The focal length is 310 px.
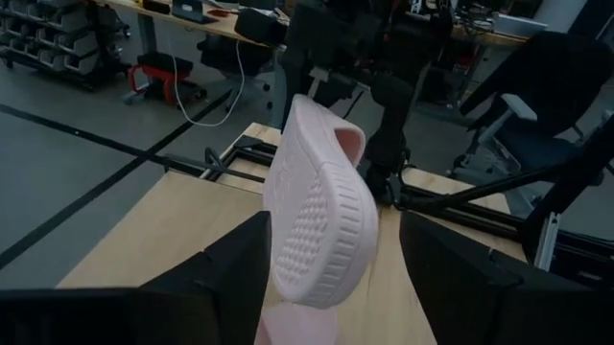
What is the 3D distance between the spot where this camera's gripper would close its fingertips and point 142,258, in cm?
37.8

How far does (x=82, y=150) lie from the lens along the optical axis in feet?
6.690

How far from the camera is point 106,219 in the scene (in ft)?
5.327

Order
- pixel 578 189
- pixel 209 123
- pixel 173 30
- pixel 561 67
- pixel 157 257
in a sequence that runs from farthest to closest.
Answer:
pixel 173 30, pixel 209 123, pixel 561 67, pixel 578 189, pixel 157 257

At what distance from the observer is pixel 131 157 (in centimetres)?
206.5

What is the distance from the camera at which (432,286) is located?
0.278 feet

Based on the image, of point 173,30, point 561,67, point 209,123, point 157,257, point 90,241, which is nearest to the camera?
point 157,257

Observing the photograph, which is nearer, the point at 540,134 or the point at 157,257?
the point at 157,257

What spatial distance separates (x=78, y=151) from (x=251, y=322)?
246.0 cm

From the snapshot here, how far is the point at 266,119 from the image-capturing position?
2710mm

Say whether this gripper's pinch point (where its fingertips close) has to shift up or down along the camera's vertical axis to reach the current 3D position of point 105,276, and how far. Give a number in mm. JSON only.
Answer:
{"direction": "down", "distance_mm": 104}

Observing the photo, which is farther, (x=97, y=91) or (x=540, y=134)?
(x=97, y=91)

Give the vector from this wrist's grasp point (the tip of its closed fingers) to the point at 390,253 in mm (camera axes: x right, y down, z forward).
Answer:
(159, 142, 529)

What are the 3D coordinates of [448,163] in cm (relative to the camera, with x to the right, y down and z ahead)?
(113.7, -9.9, 252.4)

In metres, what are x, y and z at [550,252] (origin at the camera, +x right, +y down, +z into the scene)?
(0.506, 0.162, 0.645)

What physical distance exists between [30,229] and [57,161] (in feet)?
1.889

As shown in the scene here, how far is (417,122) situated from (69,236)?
2.825 m

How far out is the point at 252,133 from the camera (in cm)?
91.1

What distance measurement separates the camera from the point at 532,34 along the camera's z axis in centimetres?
216.1

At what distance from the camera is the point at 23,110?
2.290 meters

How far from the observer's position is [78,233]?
1.536 meters

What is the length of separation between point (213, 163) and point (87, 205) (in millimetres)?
1370

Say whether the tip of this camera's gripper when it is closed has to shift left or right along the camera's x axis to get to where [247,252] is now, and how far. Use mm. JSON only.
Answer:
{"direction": "left", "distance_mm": 25}

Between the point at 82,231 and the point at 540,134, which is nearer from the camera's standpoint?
the point at 82,231

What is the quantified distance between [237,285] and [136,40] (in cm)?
406.4

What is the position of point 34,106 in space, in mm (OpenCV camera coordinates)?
(-2107, -527, 2354)

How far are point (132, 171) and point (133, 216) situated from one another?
68.55 inches
